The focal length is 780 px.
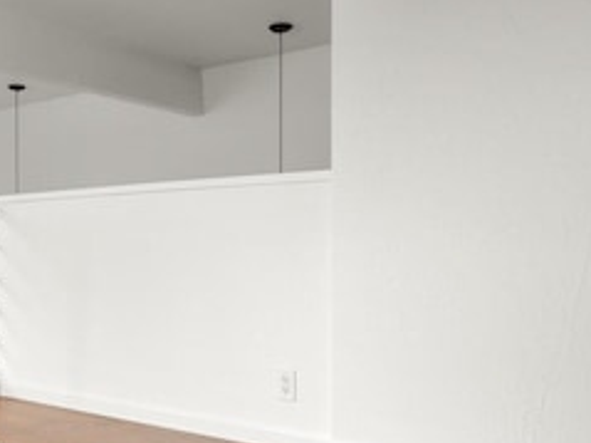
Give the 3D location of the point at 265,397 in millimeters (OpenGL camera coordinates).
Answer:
(-129, -708, -3118)

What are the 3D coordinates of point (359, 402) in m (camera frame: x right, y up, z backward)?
(0.21, -0.64, -2.81)

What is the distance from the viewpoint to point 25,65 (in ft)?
12.2

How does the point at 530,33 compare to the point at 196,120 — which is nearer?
the point at 530,33

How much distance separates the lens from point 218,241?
3.27 meters

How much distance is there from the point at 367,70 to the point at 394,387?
1106 millimetres

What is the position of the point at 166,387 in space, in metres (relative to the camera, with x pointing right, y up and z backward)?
(-0.58, -0.74, -3.37)

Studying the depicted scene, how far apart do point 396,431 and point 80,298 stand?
67.1 inches

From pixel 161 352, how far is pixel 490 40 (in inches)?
71.4

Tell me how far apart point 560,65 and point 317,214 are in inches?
37.7

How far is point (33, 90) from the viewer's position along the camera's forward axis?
541 centimetres

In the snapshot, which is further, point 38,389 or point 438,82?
point 38,389

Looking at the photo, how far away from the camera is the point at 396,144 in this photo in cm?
280

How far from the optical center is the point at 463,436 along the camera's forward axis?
2.63m

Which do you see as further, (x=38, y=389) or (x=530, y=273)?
(x=38, y=389)

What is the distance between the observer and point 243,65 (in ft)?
16.8

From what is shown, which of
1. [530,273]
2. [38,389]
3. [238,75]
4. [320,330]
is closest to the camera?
[530,273]

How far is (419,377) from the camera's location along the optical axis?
271 cm

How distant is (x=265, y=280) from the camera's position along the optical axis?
124 inches

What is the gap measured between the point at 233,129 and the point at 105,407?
2257 millimetres

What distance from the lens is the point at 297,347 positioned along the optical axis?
10.0 ft

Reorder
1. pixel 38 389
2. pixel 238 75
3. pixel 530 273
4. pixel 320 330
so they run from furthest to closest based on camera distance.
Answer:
pixel 238 75 → pixel 38 389 → pixel 320 330 → pixel 530 273

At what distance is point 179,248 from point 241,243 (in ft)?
1.06
